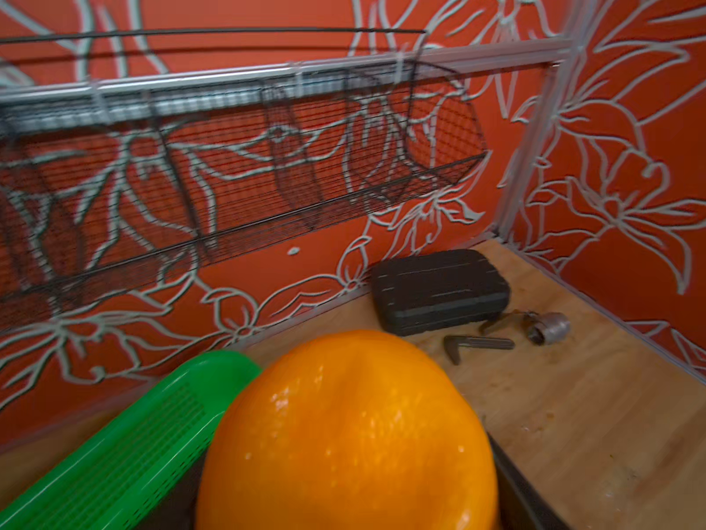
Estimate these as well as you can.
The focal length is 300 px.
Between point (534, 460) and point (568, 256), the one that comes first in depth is point (534, 460).
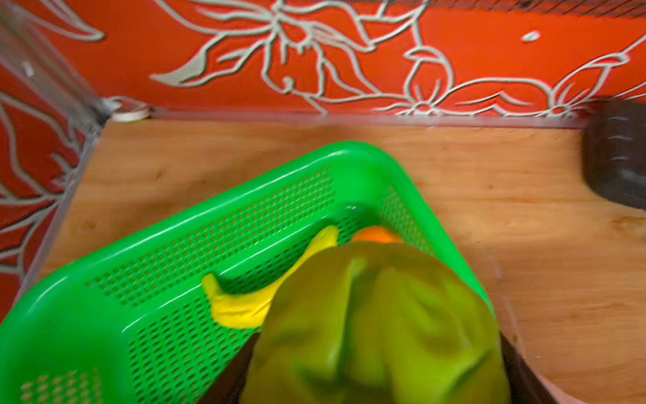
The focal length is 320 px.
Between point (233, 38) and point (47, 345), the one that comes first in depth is point (47, 345).
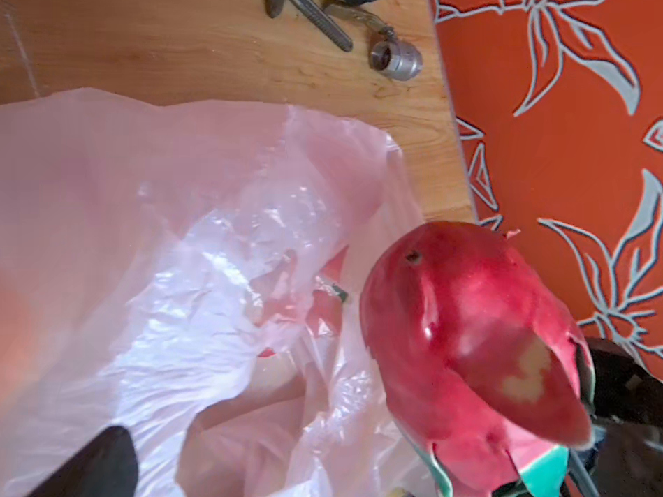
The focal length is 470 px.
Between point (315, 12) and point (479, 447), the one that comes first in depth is point (479, 447).
